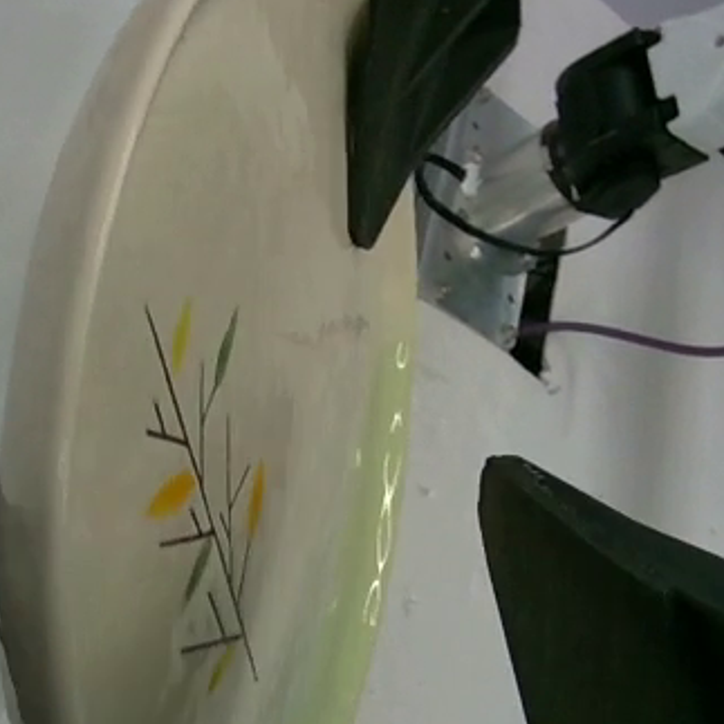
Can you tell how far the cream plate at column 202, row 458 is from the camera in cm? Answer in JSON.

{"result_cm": 16.5}

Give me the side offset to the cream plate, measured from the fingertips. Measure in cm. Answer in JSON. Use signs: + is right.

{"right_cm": -0.3}

